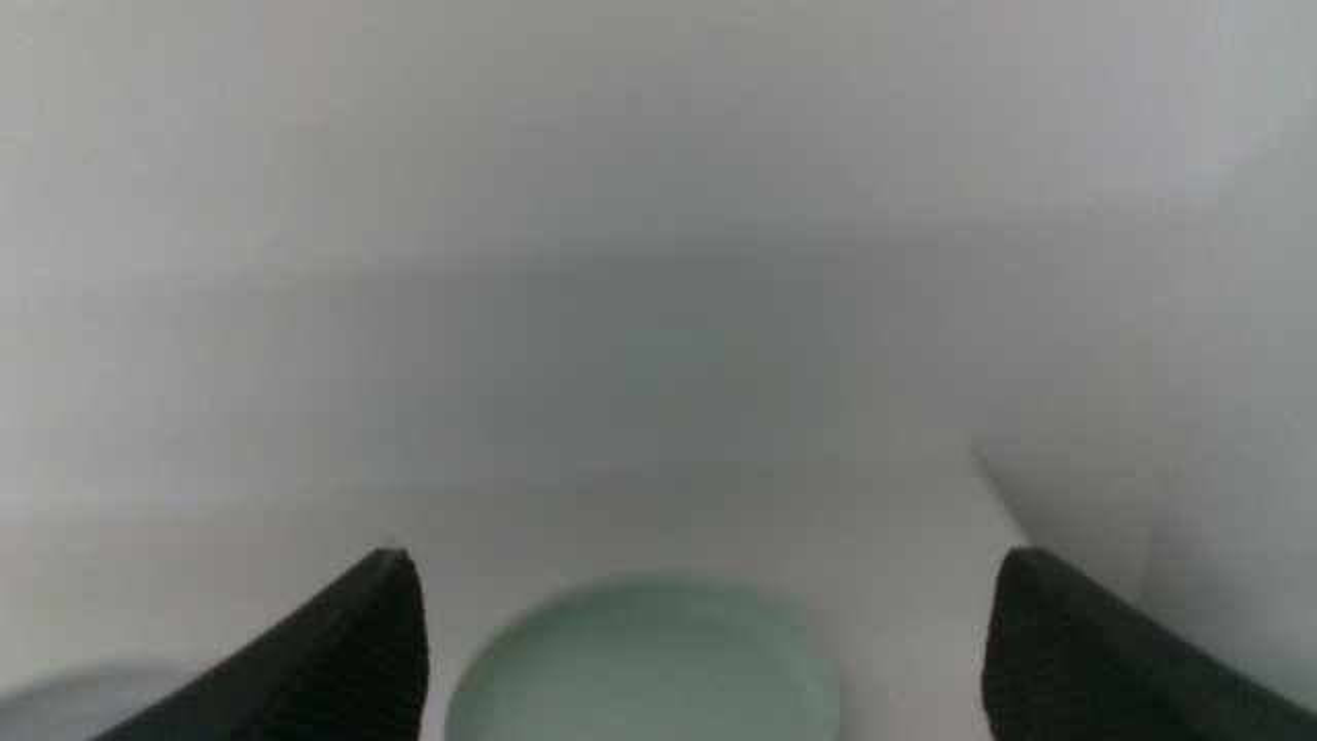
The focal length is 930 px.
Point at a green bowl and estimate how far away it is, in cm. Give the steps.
Pixel: (643, 659)
Endpoints: (476, 658), (832, 658)
Apparent size = 832 - 476 = 356 px
True size ~ 19.3 cm
Depth = focal length * true size / apparent size = 930 * 19.3 / 356 = 50.4 cm
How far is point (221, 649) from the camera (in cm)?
55.1
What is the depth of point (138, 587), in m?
0.62
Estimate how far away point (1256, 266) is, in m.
0.57
